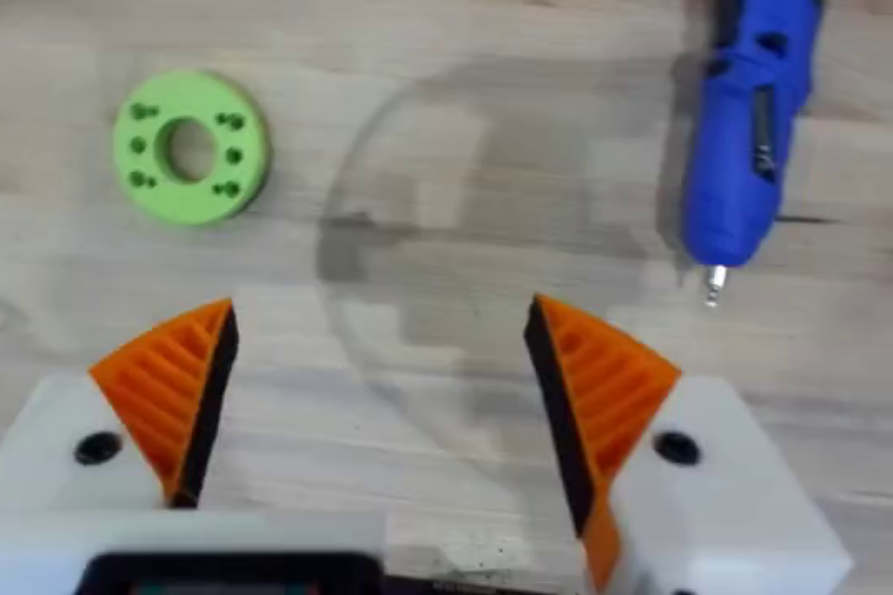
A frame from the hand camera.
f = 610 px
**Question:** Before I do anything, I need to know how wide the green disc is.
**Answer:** roughly 9.1 centimeters

